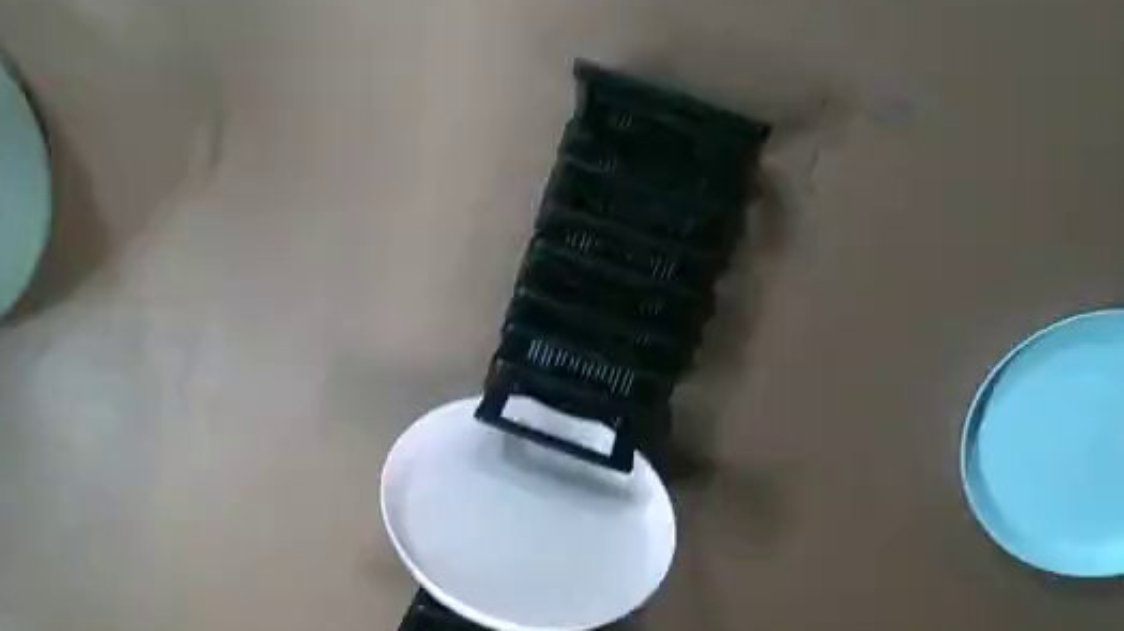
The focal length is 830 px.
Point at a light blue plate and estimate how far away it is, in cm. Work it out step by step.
Pixel: (1105, 441)
Edge pixels: (1105, 311), (1105, 576)
Apparent size = 576 - 311 = 265 px
Physical size: about 18.6 cm
Distance from the camera = focal length * physical size / apparent size = 830 * 18.6 / 265 = 58.3 cm
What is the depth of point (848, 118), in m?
0.54
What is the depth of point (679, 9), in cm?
53.6
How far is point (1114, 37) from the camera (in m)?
0.52
